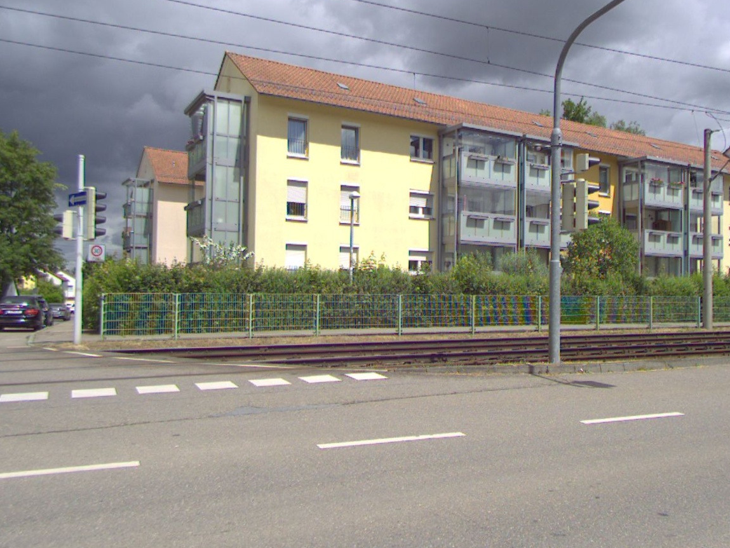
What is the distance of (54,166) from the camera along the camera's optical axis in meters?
67.1

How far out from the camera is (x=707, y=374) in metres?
10.1

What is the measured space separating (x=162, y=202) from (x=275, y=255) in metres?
30.7

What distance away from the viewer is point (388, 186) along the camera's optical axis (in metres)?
28.9

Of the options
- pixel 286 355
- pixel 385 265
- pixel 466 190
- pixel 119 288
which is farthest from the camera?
pixel 466 190

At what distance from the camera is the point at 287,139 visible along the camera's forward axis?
2697cm

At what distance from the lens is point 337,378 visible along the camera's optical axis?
8.88 meters

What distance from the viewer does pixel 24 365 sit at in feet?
32.3

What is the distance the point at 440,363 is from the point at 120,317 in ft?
25.5

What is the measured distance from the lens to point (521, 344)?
51.8 ft

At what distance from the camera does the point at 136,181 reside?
57.0 meters

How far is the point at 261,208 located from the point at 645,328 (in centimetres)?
1523

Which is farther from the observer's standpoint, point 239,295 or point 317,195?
point 317,195

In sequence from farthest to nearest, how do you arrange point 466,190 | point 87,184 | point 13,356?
point 466,190
point 87,184
point 13,356

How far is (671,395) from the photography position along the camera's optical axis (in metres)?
8.27

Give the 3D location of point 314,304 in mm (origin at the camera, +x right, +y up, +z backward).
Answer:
(-1348, -793, -16665)

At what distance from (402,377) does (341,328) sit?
8676 millimetres

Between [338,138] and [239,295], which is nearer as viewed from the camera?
[239,295]

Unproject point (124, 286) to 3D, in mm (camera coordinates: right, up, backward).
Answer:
(-6658, -333, -17352)

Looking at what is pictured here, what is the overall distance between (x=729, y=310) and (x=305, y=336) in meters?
20.9

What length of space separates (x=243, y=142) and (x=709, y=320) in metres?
19.6

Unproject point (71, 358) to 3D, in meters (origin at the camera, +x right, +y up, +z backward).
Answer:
(-5.04, -1.40, -10.79)

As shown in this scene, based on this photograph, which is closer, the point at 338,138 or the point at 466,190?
the point at 338,138
